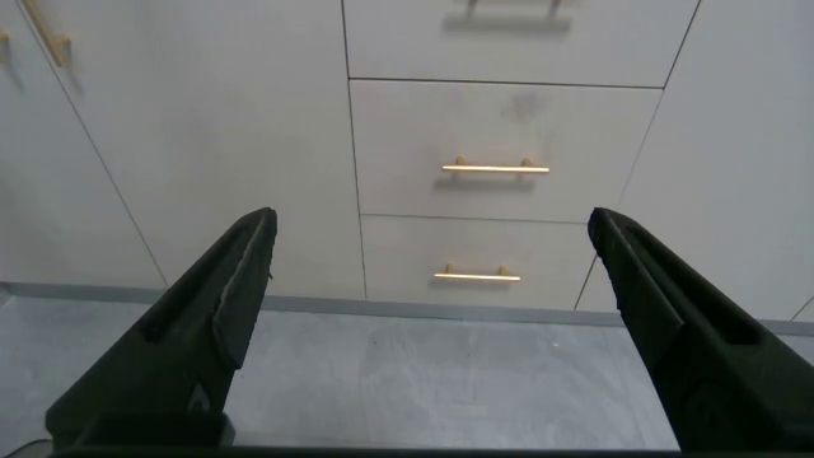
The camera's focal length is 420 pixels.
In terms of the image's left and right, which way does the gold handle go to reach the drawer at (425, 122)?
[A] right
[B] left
[A] right

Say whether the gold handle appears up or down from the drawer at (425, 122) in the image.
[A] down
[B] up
[B] up

